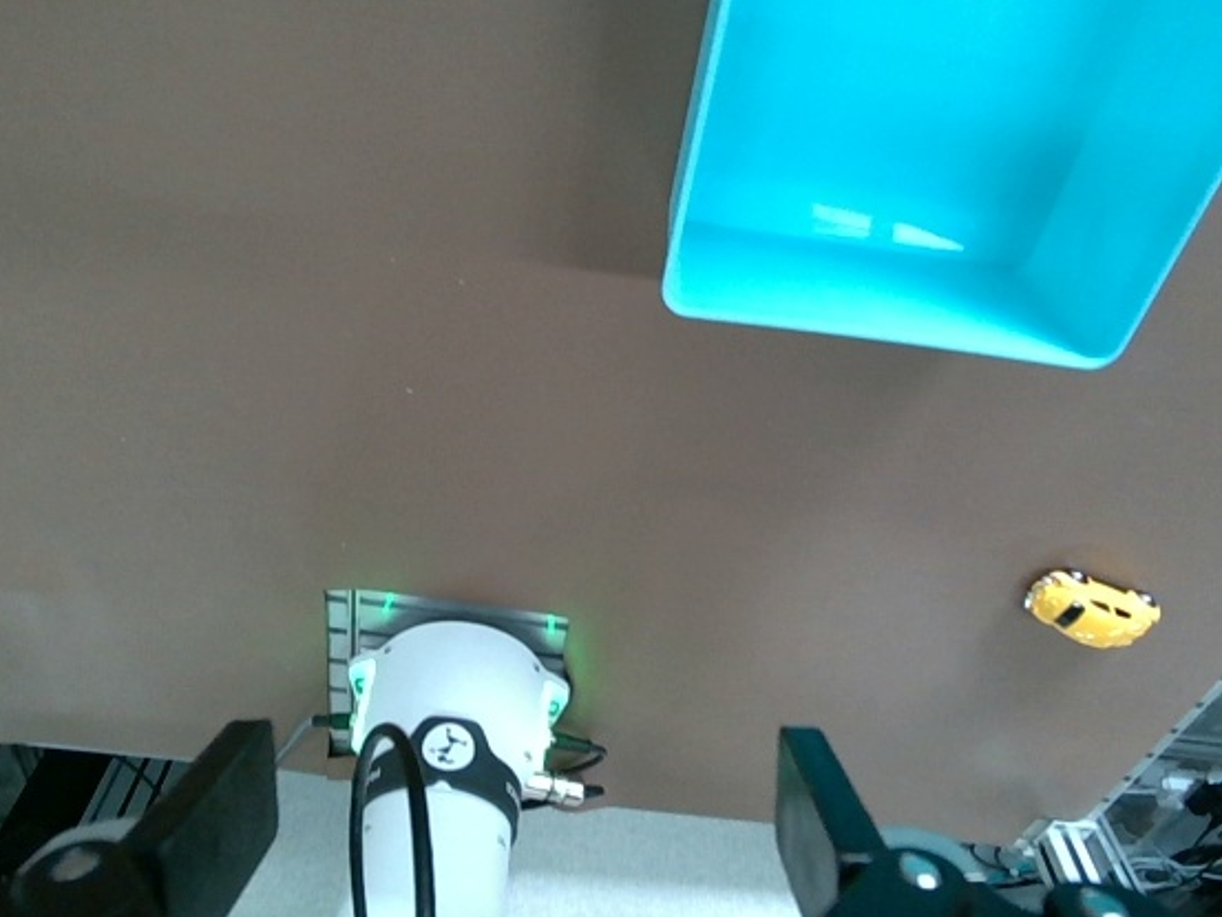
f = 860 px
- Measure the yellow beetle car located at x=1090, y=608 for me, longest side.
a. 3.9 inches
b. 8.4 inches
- a. 3.9 inches
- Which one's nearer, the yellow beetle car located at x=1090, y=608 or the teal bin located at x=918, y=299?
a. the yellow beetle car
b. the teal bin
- b. the teal bin
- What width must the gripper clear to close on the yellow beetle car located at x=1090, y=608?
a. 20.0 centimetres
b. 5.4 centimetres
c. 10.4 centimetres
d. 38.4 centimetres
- b. 5.4 centimetres
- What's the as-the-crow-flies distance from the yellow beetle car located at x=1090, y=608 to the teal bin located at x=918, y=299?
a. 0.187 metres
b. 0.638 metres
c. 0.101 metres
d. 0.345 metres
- d. 0.345 metres
